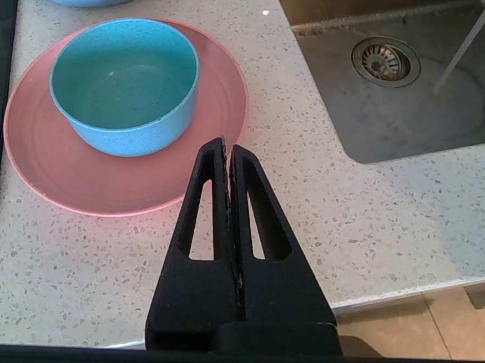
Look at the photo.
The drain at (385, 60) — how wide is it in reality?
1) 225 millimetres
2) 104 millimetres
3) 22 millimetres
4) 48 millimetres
2) 104 millimetres
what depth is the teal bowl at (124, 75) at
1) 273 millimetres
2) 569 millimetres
1) 273 millimetres
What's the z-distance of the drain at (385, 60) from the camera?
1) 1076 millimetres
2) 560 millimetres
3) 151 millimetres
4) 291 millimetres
2) 560 millimetres
